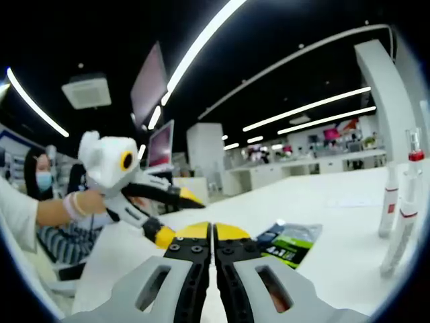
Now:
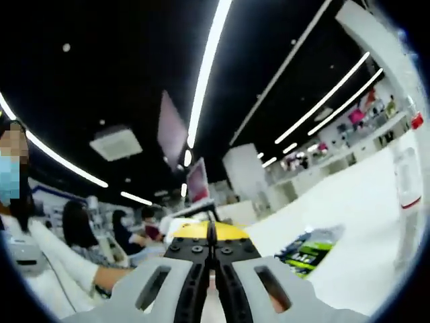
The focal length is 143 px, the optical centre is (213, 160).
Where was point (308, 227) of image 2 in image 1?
[279, 220]
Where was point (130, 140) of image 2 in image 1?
[102, 90]
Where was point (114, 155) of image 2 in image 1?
[83, 104]
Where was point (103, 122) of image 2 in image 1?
[81, 65]
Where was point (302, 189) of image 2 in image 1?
[260, 181]
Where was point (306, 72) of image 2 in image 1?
[299, 77]
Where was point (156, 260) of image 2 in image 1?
on the gripper
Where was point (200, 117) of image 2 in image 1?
[178, 83]
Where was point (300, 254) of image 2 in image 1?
[277, 248]
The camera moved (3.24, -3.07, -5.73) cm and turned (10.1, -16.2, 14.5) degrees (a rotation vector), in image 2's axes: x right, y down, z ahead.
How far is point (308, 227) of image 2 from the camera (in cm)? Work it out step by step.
Same point in image 1: (279, 220)
Lens distortion: too large to triangulate
Depth by eye ≈ 28.0 cm
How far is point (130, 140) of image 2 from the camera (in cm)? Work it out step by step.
Same point in image 1: (102, 90)
Lens distortion: too large to triangulate
Depth by eye ≈ 240.7 cm
